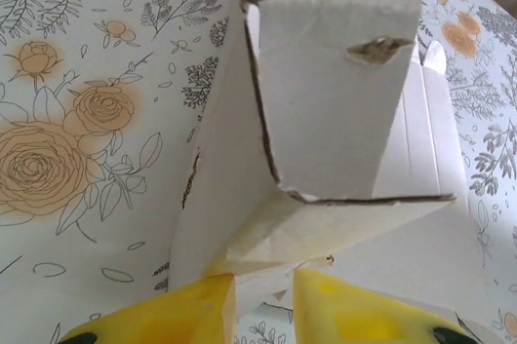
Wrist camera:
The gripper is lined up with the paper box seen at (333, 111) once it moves 1.1 centimeters to the right and 5.0 centimeters up.
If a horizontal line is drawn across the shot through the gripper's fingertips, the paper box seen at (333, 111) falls above it.
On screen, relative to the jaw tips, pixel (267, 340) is lower.
